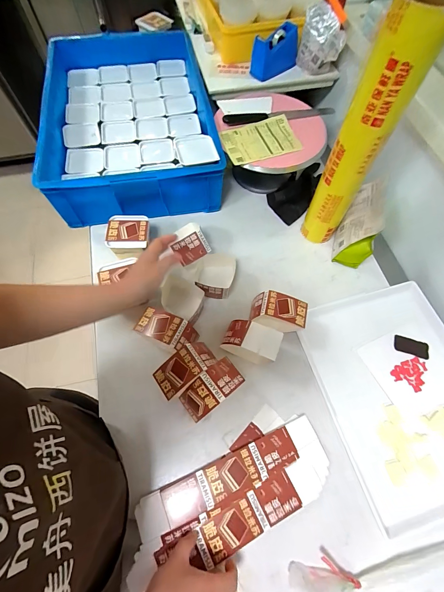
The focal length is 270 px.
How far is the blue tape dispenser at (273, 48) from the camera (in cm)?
76.6
